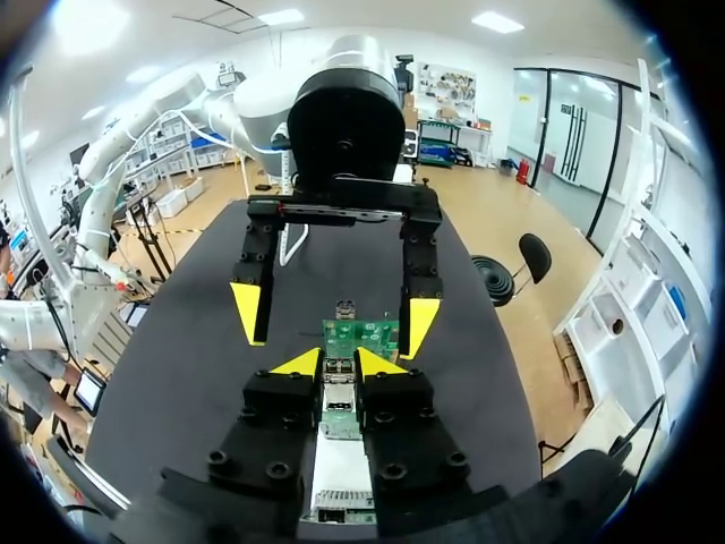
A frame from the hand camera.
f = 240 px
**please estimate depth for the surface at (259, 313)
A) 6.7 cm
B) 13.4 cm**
B

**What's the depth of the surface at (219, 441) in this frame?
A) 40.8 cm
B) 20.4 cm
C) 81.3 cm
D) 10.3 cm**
B

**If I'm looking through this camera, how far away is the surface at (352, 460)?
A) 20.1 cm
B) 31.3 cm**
A

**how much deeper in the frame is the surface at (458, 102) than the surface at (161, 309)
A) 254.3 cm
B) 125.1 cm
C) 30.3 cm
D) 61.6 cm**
A

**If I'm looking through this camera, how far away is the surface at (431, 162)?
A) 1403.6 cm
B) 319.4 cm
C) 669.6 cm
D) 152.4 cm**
B

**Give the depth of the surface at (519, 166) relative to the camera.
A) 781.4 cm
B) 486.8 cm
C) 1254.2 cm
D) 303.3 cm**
D

